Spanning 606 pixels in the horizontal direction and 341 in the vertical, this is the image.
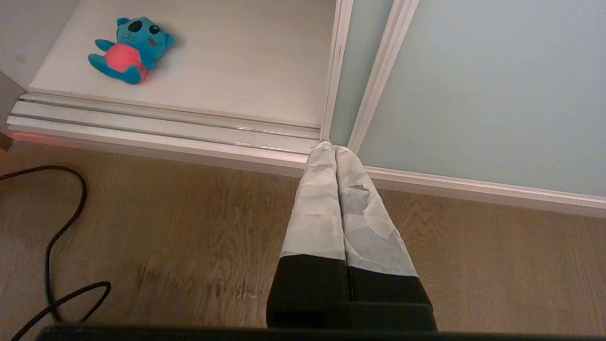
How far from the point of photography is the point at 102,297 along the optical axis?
0.639 m

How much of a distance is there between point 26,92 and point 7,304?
1.606ft

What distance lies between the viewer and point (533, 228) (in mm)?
749

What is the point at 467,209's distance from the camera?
0.753 meters

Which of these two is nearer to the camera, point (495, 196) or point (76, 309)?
point (76, 309)

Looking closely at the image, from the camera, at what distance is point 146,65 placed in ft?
2.370

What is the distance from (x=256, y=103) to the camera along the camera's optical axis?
740mm

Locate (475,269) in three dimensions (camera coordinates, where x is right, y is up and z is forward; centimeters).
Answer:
(39.6, -22.7, 70.1)

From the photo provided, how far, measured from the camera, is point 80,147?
0.759m

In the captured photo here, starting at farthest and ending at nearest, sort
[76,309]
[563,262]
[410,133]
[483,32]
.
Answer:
[563,262] → [76,309] → [410,133] → [483,32]

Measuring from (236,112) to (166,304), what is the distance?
1.482 feet

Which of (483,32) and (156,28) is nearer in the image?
(483,32)

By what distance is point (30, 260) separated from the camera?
0.659 meters

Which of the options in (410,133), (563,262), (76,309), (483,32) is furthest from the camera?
(563,262)

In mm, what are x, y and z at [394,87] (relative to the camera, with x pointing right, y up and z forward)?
(128, 121, 437)

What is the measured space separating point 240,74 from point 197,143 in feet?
0.694

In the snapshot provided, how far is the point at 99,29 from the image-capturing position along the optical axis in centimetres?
80.6

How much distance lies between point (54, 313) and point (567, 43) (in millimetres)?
972

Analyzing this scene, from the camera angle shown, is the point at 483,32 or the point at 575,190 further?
the point at 575,190

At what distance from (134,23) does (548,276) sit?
45.16 inches

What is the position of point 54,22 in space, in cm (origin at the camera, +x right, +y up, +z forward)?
(-64.9, 38.9, 77.7)

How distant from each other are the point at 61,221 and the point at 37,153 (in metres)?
0.207

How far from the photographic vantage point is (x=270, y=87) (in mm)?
756
